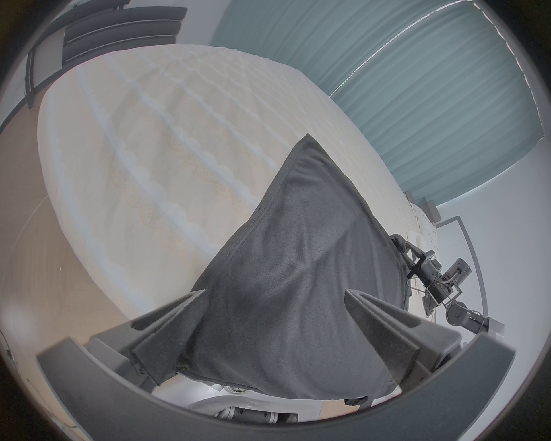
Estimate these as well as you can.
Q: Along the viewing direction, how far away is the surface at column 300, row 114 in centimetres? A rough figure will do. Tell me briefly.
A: It's about 38 centimetres away.
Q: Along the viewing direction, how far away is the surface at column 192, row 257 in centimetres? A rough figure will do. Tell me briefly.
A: It's about 12 centimetres away.
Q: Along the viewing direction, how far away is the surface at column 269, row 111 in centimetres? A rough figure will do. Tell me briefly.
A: It's about 29 centimetres away.
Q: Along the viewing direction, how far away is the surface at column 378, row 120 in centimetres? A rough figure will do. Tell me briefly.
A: It's about 106 centimetres away.
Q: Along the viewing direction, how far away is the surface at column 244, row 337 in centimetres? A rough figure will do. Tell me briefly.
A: It's about 11 centimetres away.
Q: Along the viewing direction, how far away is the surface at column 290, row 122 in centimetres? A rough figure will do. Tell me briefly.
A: It's about 32 centimetres away.
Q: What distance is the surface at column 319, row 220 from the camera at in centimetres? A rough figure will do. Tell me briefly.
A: 22 centimetres or so.
